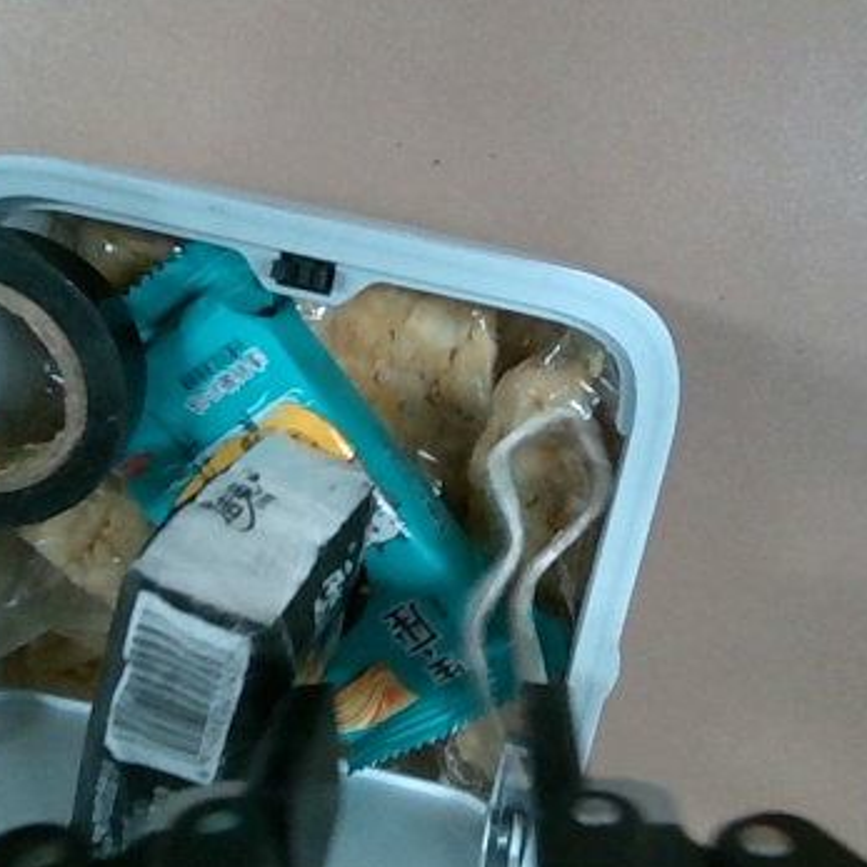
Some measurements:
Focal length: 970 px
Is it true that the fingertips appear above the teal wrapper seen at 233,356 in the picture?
No.
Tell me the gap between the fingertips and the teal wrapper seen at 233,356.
My estimate: 7.9 centimetres.
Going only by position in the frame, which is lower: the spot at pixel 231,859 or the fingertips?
In the frame, the spot at pixel 231,859 appears lower than the fingertips.
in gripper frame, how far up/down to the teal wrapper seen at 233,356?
It's 6.2 centimetres up.
